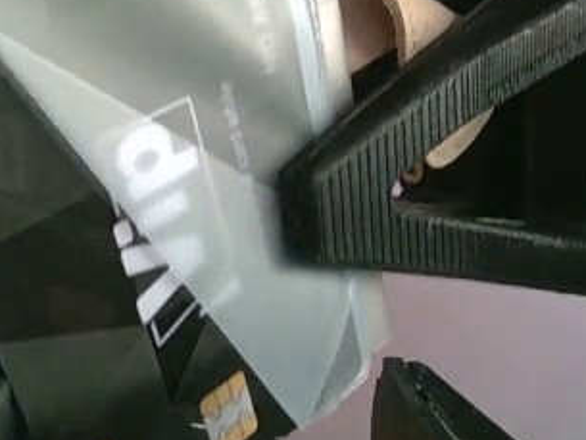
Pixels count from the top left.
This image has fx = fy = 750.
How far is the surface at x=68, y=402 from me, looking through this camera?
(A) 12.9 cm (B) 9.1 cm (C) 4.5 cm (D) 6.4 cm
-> B
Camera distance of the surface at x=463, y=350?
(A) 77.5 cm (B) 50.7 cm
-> A
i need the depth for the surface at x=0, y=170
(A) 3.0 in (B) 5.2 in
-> A
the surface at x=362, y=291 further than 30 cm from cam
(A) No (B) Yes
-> A
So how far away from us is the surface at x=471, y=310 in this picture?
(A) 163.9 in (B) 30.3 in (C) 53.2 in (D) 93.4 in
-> B
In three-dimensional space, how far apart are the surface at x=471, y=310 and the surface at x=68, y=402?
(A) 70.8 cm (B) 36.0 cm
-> A
